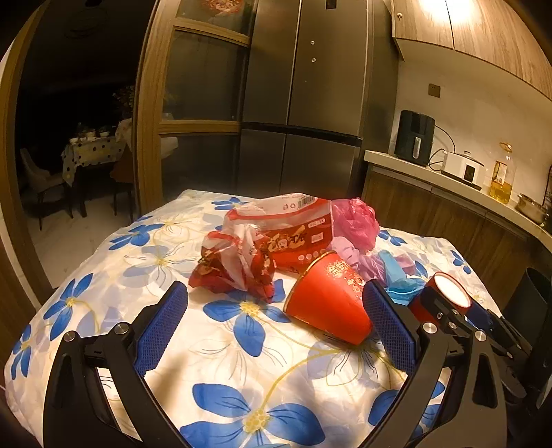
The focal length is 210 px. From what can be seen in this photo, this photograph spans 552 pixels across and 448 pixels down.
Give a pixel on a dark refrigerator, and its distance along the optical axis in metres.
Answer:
(304, 103), 0.851 metres

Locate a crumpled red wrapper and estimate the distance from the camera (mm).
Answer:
(234,265), 190 mm

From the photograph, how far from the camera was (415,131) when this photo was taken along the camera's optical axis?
2.974 feet

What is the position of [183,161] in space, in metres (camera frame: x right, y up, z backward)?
(-0.507, 0.354, -1.073)

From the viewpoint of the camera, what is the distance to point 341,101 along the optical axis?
2.441 feet

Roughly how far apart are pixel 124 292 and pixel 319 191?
0.877 metres

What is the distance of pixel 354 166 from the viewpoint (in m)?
0.827

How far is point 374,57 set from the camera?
0.630 meters

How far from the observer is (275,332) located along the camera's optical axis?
0.186 metres

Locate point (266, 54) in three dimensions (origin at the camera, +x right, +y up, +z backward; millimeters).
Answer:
(-43, 928, -878)

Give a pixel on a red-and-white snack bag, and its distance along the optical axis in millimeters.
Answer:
(293, 224), 291 millimeters

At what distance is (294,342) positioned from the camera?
17.8 centimetres

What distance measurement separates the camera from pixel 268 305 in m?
0.219

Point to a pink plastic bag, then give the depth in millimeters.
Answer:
(355, 220), 326 millimeters

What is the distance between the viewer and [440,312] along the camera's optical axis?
11.7 cm

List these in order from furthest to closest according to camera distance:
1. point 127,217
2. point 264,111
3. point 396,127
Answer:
point 127,217, point 396,127, point 264,111

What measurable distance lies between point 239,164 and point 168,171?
430 mm

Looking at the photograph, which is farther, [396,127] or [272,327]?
[396,127]

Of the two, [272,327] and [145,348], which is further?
[272,327]

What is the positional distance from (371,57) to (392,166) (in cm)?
49.8

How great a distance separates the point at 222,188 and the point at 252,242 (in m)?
1.225
